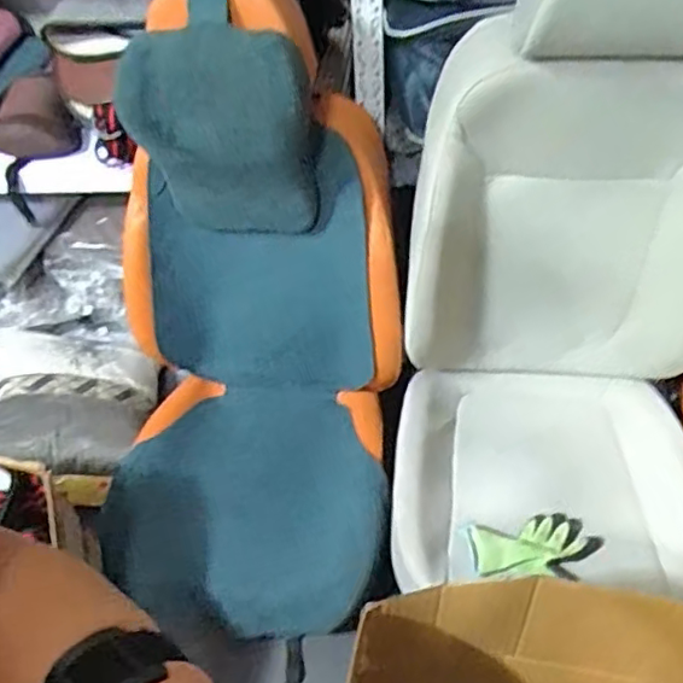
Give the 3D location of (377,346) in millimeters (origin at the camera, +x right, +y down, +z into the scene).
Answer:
(69, 10, 1377)

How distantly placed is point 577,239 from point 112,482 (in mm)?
1007

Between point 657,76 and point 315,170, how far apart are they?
0.499 metres

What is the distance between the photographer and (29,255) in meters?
1.573

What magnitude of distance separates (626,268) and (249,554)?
2.698 ft

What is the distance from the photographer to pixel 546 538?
110.6 cm

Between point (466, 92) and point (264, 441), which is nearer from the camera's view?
point (466, 92)

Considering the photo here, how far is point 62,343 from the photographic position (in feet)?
5.556

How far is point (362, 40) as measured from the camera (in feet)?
3.586

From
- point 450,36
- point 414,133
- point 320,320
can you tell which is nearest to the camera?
point 450,36

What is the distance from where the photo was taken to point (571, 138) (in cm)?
102.6

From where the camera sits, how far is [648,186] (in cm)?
105.2

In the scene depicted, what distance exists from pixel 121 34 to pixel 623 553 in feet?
4.194

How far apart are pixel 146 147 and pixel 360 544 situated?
763 millimetres

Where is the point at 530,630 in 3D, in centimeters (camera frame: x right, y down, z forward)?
(24.1, 36.9, 90.7)

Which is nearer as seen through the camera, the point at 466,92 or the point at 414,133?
the point at 466,92

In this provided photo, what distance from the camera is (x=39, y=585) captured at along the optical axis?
0.304 metres

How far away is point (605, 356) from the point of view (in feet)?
4.075

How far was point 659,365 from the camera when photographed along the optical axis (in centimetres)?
121.2

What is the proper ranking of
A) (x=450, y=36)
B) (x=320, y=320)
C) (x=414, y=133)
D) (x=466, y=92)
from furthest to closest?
(x=320, y=320), (x=414, y=133), (x=450, y=36), (x=466, y=92)

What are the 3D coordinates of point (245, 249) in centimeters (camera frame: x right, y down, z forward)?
(-17.4, -16.7, 126.4)

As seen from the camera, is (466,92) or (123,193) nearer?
(466,92)

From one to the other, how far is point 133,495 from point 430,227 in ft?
2.653
